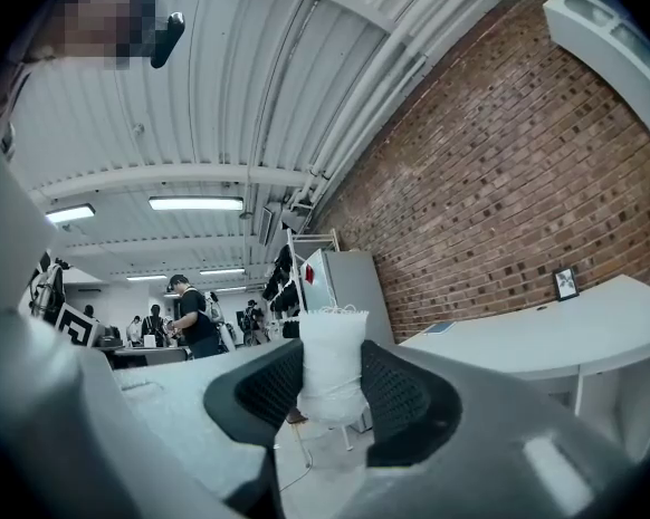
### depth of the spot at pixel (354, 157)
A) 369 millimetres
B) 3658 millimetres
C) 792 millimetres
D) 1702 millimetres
D

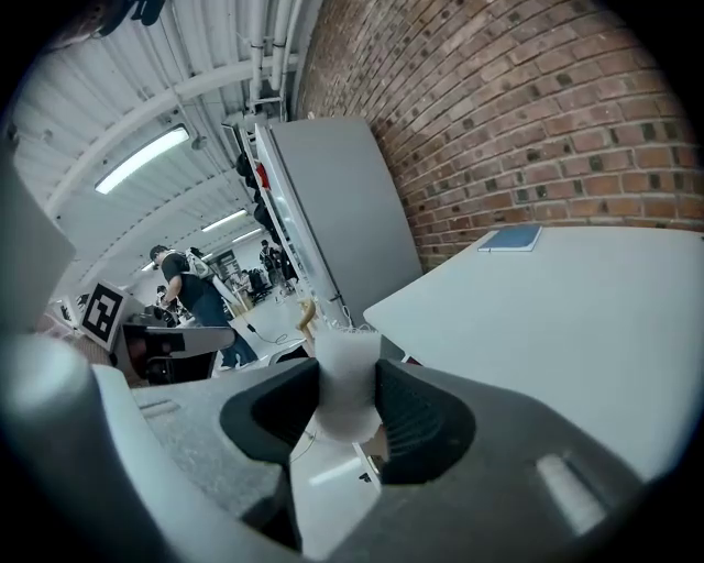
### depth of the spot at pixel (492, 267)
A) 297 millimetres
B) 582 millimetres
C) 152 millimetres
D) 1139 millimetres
A

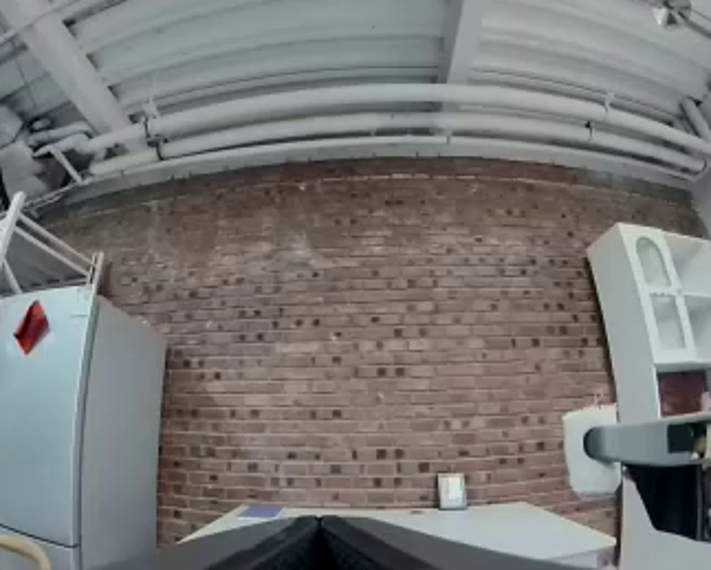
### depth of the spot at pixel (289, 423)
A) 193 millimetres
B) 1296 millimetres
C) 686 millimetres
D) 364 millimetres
B

